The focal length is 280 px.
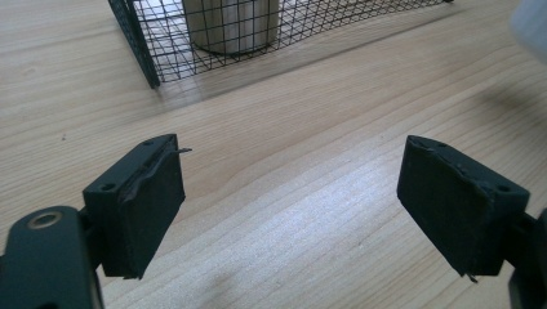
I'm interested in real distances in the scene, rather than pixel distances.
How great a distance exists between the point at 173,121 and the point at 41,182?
3.43 inches

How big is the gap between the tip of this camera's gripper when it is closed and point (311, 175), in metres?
0.078

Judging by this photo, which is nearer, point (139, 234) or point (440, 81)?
point (139, 234)

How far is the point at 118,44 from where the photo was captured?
261mm

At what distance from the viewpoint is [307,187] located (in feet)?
0.577

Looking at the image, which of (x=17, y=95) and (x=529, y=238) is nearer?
(x=529, y=238)

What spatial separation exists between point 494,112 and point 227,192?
222 millimetres

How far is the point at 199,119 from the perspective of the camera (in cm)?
20.7

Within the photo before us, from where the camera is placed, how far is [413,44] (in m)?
0.281

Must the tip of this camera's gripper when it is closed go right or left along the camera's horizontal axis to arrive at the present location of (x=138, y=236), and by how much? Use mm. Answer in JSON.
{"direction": "left", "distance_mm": 41}

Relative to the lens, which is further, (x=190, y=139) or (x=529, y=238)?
(x=190, y=139)

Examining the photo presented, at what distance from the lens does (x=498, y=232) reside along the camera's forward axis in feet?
0.220

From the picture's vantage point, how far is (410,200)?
0.098 metres

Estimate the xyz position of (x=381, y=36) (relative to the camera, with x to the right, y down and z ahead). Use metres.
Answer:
(0.111, -0.122, 0.287)

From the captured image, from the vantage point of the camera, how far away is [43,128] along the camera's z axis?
0.196 m

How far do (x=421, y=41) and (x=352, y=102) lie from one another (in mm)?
129

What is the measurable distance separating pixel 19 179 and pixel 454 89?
329 millimetres

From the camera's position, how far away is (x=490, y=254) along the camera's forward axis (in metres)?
0.069

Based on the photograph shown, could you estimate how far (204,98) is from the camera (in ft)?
0.722

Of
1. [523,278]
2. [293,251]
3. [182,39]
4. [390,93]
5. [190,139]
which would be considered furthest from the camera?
[182,39]

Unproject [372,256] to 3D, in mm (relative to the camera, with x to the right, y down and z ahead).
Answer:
(54, 56, 152)

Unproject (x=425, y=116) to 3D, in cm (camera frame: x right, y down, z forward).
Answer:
(11.9, -3.0, 21.9)

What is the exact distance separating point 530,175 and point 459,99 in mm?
77

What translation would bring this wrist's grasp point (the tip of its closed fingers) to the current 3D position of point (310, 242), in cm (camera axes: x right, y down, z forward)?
(1.6, 5.4, 4.8)

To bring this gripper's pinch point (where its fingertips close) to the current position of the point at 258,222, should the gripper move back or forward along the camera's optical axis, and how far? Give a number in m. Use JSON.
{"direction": "forward", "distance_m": 0.053}

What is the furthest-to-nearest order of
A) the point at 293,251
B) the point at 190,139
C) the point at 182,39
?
the point at 182,39, the point at 190,139, the point at 293,251

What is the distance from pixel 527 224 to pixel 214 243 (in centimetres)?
13.0
